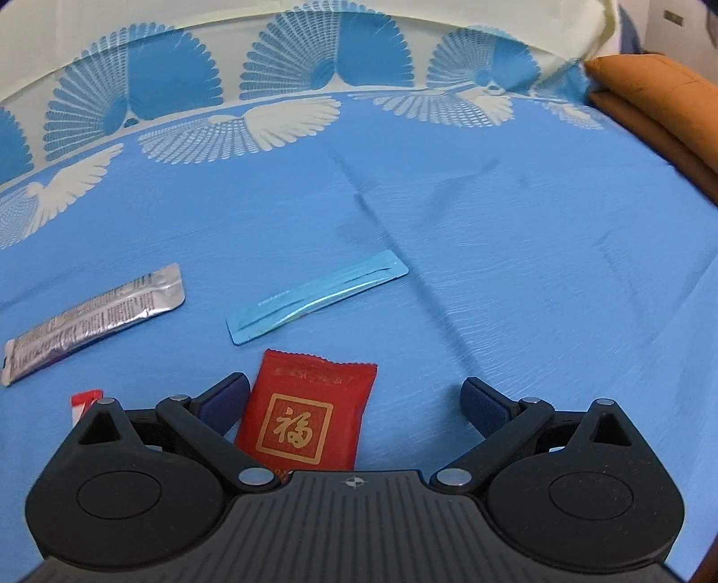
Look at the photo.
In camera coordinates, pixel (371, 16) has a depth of 36.3 cm.
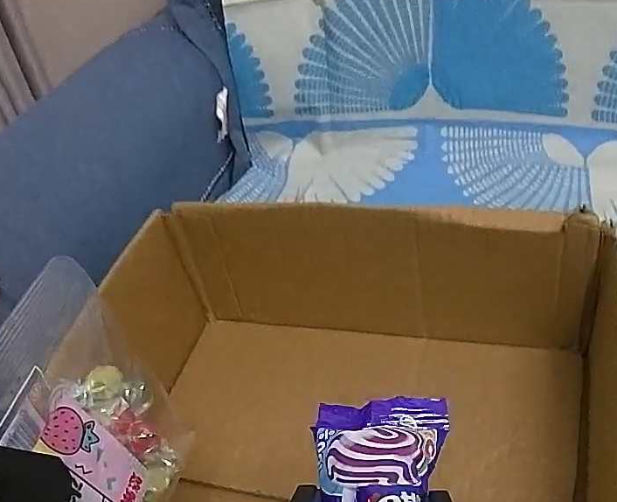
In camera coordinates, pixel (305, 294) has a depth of 42.7 cm.
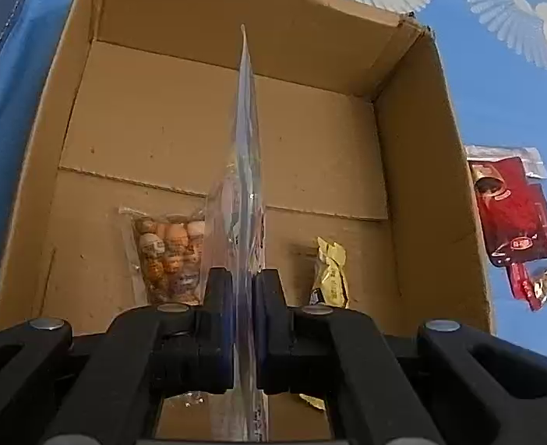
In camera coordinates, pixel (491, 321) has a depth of 33.4 cm.
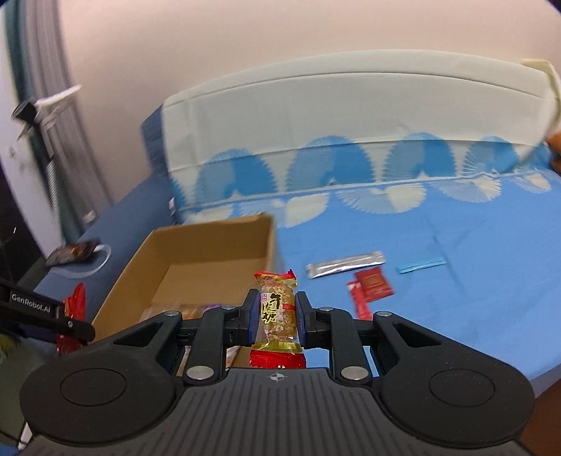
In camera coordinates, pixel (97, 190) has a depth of 96.2 cm.
